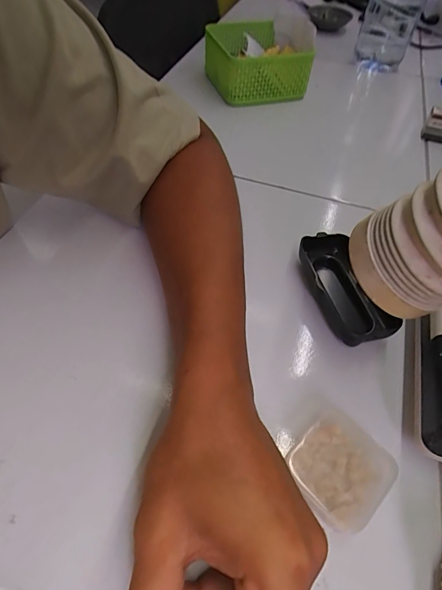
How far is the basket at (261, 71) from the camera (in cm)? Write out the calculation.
Endpoints: (204, 60), (313, 60)
Actual span ≈ 16.3 cm
Span in the image = 313 - 204 = 109 px
Focal length ≈ 370 px
Distance = focal length × actual span / span in the image = 370 × 16.3 / 109 = 55.3 cm
